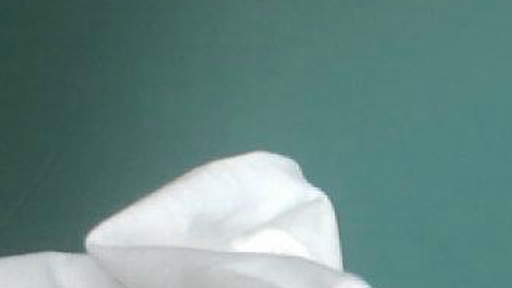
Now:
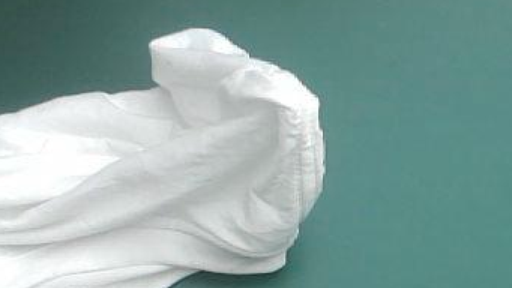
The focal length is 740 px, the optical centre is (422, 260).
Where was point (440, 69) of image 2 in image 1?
out of view
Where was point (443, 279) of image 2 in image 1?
out of view
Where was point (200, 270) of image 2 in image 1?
out of view
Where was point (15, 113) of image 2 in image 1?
out of view
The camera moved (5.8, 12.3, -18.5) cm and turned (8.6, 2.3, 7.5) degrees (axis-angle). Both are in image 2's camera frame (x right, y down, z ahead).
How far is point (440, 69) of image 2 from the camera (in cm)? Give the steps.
In image 1: out of view, so can't triangulate
Estimated depth ≈ 44.4 cm
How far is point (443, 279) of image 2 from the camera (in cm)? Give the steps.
In image 1: out of view, so can't triangulate
Estimated depth ≈ 40.1 cm
